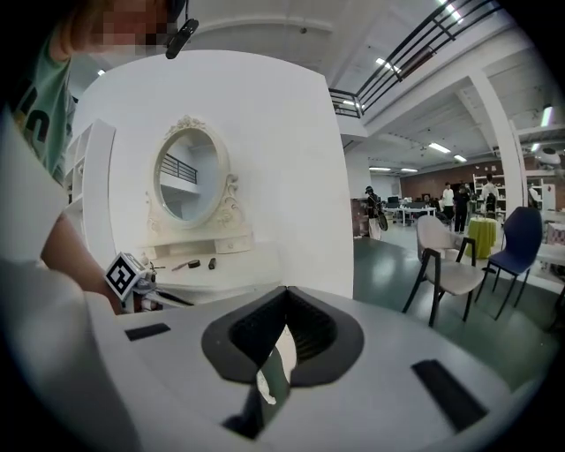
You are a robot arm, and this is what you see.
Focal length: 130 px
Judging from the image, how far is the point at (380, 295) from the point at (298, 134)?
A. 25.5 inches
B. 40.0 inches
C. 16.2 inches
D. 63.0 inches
D
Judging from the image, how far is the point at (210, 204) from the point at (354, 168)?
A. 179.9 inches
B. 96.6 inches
A
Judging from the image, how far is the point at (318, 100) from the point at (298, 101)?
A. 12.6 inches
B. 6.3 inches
B
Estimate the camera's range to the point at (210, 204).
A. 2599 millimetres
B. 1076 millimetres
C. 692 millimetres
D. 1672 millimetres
C
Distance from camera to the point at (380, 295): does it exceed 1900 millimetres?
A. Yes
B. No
B
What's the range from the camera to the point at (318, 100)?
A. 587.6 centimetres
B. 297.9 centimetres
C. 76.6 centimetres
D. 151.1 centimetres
C
